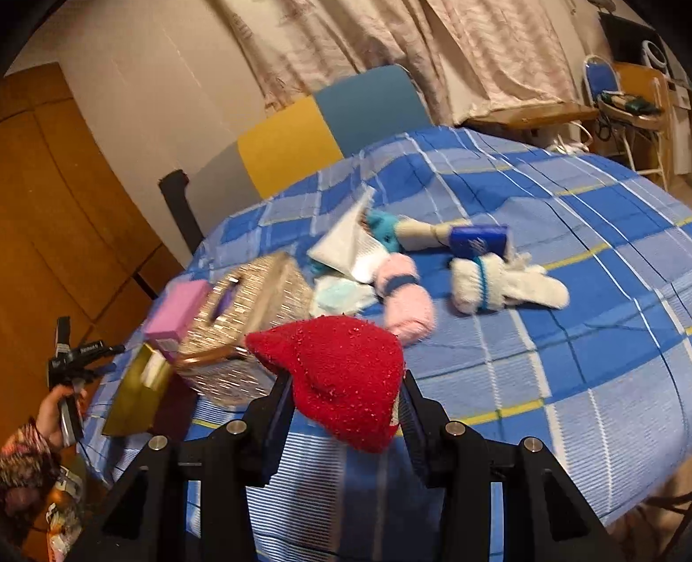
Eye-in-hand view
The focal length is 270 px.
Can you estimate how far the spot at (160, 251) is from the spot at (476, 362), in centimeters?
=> Looks like 182.2 centimeters.
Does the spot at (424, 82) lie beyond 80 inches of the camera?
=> no
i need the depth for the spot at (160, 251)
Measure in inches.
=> I'd estimate 57.1 inches.
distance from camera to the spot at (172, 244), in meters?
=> Roughly 1.531 meters from the viewpoint.
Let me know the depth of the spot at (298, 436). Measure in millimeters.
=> 220 millimeters.
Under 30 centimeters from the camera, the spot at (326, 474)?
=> yes
